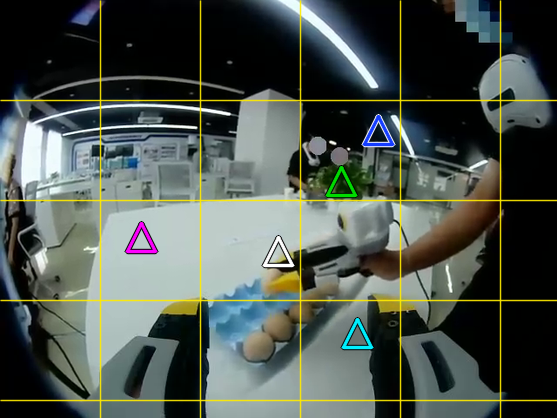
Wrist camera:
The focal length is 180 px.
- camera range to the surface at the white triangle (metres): 0.496
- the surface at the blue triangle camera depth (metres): 4.563
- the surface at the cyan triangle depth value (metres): 0.252
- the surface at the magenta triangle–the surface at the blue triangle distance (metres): 5.771
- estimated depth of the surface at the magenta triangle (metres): 0.496
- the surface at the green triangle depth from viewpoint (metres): 0.975
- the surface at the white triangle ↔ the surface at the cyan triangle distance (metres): 0.301
